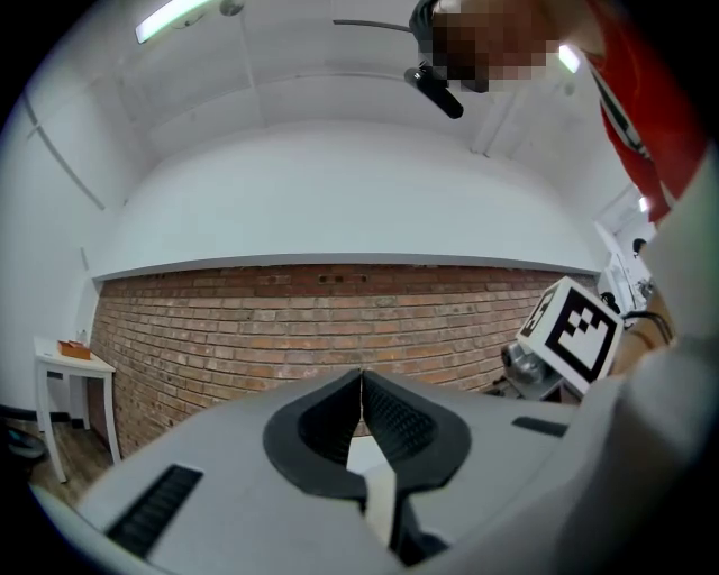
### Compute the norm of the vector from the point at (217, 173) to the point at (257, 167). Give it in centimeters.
36.7 centimeters.

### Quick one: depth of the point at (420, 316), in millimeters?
769 millimeters.

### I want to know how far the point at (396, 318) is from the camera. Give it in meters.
0.757 meters.

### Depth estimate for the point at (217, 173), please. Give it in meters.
0.909 meters.

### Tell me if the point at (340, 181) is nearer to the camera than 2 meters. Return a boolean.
True

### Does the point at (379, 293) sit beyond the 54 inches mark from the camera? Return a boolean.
False

